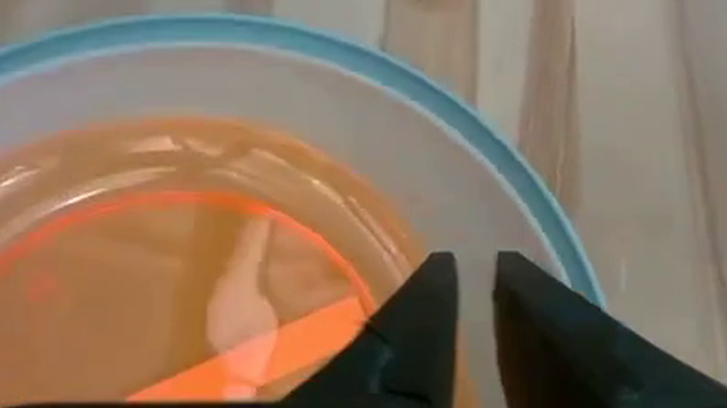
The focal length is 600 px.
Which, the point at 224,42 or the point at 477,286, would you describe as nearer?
the point at 477,286

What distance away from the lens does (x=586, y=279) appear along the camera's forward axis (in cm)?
19.8

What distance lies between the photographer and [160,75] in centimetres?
22.7

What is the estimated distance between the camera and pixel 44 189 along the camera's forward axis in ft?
0.676

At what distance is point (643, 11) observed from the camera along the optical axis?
26.0cm

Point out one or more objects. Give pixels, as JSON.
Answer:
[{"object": "orange plate", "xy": [72, 291]}]

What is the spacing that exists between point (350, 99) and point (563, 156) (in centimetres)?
8.7

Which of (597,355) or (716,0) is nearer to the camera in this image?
(597,355)

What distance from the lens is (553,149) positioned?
0.232 meters

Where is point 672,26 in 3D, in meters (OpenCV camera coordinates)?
(0.143, -0.082, 0.258)

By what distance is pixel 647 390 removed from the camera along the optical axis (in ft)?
0.192

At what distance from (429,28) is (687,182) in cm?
12.5

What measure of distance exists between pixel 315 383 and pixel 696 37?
10.51 inches

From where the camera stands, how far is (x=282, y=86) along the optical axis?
23.2 centimetres

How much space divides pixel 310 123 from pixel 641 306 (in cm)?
13.9

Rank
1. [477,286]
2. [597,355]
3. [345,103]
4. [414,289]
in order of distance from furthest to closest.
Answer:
[345,103], [477,286], [414,289], [597,355]

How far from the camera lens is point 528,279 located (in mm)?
91

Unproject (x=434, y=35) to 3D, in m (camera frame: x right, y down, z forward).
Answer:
(0.030, -0.071, 0.249)
